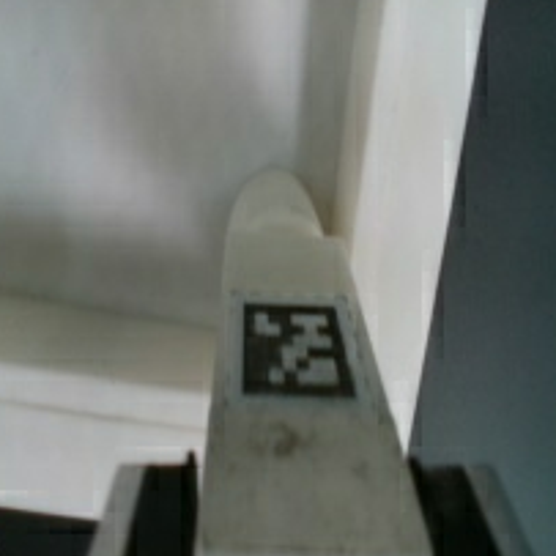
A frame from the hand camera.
Input: Under 0.043 m from the camera, the point at <297, 349>? True or false?
Output: False
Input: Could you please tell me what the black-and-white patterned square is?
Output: A fiducial marker
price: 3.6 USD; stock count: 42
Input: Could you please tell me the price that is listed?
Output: The listed price is 3.6 USD.
Input: Quick check: how far is the point at <297, 349> from point <168, 434>, in meters?
Output: Roughly 0.065 m
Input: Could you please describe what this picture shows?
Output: A pale gripper finger with a black-and-white square marker reaches into the corner of a white, raised-edged object, with a dark grey surface to the right.
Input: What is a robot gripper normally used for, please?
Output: Grasping and holding objects
